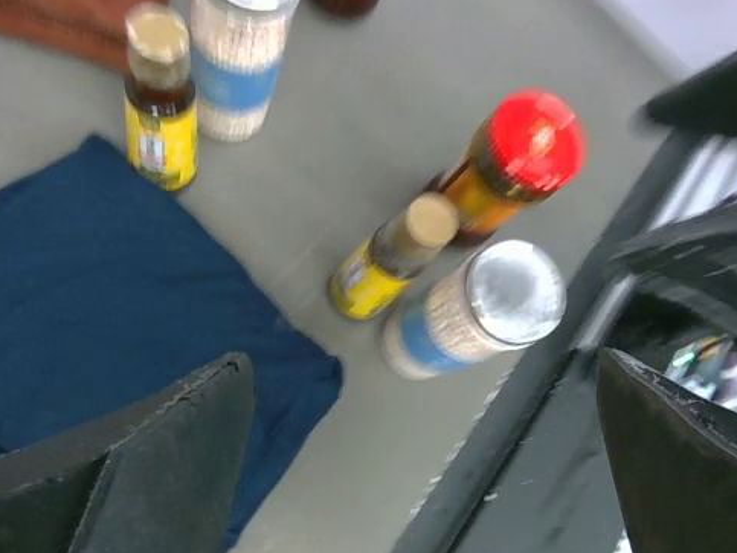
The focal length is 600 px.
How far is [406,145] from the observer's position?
50.1 centimetres

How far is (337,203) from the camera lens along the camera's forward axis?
1.535 ft

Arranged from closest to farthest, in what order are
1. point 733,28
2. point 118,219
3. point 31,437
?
point 31,437 → point 118,219 → point 733,28

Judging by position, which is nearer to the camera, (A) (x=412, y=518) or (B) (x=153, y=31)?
(B) (x=153, y=31)

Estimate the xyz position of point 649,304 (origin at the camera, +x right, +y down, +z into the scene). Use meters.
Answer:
(0.248, 0.025, 0.507)

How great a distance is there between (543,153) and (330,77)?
0.687 feet

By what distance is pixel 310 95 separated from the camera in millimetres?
487

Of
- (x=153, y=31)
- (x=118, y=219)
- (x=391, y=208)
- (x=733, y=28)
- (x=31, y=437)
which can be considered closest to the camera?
(x=153, y=31)

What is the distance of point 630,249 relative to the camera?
194 millimetres

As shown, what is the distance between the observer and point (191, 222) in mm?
407

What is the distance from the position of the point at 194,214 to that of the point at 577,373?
0.327 metres

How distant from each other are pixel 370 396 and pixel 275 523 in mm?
105

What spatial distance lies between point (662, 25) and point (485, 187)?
1.352 feet

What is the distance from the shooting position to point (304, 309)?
43.7 centimetres

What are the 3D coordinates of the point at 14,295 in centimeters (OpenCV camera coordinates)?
(-20.3, 1.1, 35.7)

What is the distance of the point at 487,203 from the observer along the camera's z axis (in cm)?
40.5

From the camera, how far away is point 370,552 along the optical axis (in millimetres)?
403

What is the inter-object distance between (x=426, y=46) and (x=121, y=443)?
0.508m

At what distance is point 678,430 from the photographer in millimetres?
95

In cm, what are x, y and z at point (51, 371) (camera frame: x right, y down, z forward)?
(-17.8, 5.4, 34.8)

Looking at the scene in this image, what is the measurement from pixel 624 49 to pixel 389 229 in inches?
17.29

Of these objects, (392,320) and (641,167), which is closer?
(392,320)

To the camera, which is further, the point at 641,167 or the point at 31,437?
the point at 641,167
